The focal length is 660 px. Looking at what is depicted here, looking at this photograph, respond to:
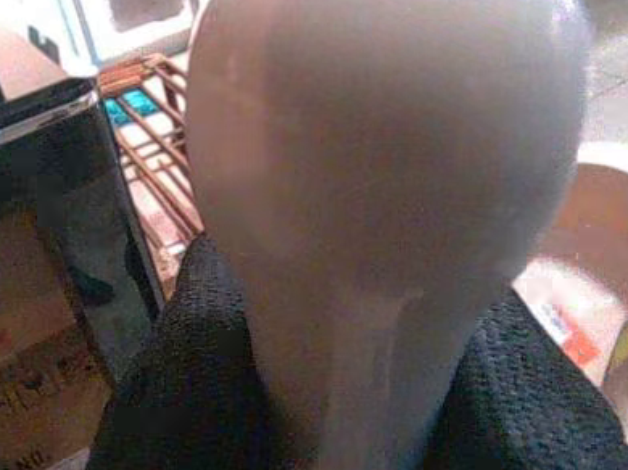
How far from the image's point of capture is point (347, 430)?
6.5 cm

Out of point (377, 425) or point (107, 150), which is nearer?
point (377, 425)

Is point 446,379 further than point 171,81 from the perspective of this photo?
No

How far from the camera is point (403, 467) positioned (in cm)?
7.3

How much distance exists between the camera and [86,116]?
45.2cm

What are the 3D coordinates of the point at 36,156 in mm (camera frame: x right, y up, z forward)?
(-190, 53, 440)

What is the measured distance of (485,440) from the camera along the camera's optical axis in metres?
0.063

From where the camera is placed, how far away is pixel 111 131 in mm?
480

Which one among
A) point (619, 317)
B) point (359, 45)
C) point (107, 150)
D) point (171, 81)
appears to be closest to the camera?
point (359, 45)

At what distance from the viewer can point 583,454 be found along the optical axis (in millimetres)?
60

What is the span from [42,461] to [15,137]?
1.720ft

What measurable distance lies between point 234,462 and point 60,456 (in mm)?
853

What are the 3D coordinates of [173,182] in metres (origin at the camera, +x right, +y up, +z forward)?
(-0.173, 0.064, 0.804)

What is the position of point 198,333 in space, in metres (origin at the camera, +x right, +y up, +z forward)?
(-0.012, -0.010, 0.067)

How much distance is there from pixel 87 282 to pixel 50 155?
0.396 feet

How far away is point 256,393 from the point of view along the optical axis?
0.067 metres

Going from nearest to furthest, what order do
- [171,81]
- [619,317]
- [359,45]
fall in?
[359,45] → [619,317] → [171,81]

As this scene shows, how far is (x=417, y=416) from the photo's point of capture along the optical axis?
0.216 ft

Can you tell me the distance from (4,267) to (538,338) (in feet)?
1.920

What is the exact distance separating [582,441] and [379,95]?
0.036 metres

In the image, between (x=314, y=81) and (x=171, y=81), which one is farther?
(x=171, y=81)

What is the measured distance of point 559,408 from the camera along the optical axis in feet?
0.209

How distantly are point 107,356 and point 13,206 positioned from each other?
0.183 m
